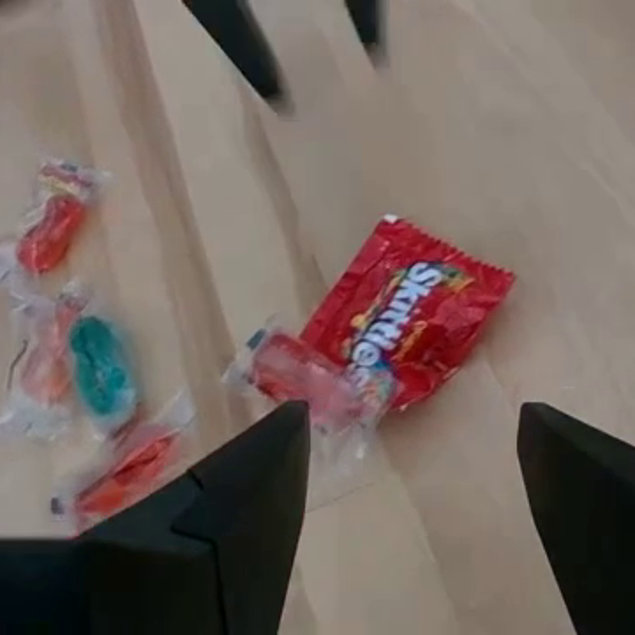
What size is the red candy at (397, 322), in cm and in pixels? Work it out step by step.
Physical span: about 6.4 cm
Edges: (360, 381), (447, 246)
Span in pixels = sqrt((447 - 360)^2 + (381 - 246)^2) = 161 px
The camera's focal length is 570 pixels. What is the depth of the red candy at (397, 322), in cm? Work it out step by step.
Depth = focal length * physical span / span in pixels = 570 * 6.4 / 161 = 22.7 cm
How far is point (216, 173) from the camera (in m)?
0.28
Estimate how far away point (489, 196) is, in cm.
24.1
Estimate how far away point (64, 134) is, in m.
0.32
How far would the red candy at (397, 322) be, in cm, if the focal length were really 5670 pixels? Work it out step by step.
Depth = focal length * physical span / span in pixels = 5670 * 6.4 / 161 = 225.4 cm
